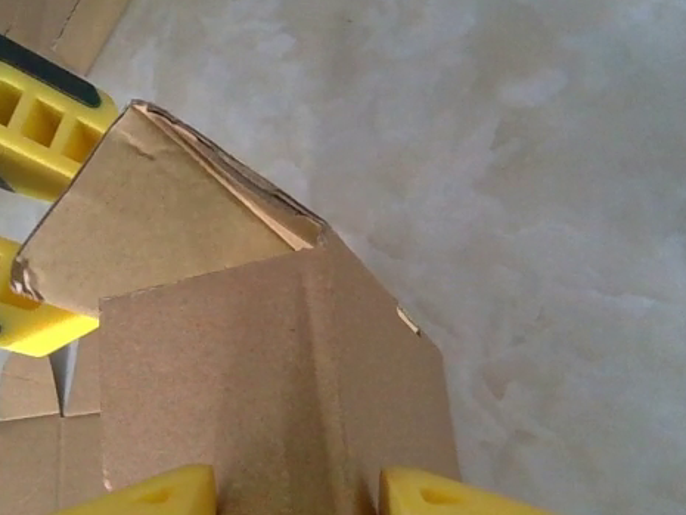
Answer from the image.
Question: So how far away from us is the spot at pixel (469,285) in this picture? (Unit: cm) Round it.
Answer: The spot at pixel (469,285) sits about 24 centimetres away.

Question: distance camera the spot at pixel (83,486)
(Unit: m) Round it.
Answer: Depth: 0.28 metres.

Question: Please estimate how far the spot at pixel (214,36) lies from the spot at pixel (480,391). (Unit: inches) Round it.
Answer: About 9 inches.

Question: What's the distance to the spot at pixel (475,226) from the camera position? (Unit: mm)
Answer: 244 millimetres from the camera.

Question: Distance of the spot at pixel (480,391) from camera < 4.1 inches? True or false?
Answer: False

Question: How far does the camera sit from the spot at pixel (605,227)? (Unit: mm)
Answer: Its depth is about 226 millimetres.

